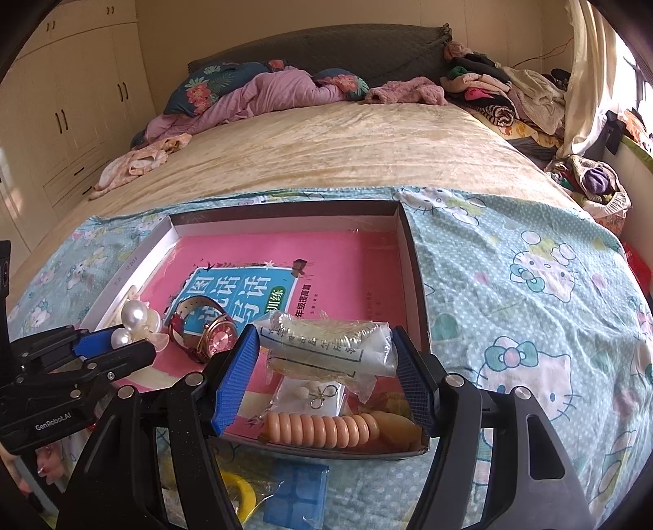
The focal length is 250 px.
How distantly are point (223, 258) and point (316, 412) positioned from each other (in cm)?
19.7

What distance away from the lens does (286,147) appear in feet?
1.750

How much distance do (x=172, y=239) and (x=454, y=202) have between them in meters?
0.381

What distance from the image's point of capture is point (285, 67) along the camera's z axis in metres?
1.292

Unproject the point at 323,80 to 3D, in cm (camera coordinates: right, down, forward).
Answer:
(-0.7, -102.8, 109.3)

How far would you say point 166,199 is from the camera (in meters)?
0.433

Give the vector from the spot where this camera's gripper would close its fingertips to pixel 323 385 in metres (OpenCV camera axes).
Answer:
(-0.002, 0.032, 0.005)

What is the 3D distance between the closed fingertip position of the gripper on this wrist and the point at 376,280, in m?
0.098

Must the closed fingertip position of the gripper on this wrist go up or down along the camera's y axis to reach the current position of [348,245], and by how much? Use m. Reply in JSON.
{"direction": "up", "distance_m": 0.059}

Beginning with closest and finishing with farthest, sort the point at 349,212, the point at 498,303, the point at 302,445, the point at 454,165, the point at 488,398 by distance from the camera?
1. the point at 488,398
2. the point at 302,445
3. the point at 498,303
4. the point at 349,212
5. the point at 454,165

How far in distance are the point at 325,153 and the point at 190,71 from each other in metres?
2.145

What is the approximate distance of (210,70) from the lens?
98.6 centimetres

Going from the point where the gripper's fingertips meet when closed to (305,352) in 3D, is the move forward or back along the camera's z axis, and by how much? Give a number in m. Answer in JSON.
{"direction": "back", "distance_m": 0.026}

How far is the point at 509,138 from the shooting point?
94.9 centimetres

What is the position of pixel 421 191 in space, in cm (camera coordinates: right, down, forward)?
(13.5, -10.6, 31.9)

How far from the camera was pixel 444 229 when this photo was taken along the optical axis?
0.256 m

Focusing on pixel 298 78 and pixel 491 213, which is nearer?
pixel 491 213

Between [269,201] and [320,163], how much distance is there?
16.0 centimetres

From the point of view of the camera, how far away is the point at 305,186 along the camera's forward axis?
1.204 feet

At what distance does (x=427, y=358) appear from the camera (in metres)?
0.083

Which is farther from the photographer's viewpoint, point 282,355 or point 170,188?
point 170,188

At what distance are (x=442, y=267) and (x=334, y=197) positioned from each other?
7.08 inches

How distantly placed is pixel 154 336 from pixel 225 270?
10.9cm

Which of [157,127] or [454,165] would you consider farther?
[157,127]

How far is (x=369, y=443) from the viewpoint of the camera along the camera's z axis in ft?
0.332

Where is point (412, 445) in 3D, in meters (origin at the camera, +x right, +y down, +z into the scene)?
(0.042, 0.085, 0.092)

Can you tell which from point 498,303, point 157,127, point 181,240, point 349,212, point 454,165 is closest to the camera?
point 498,303
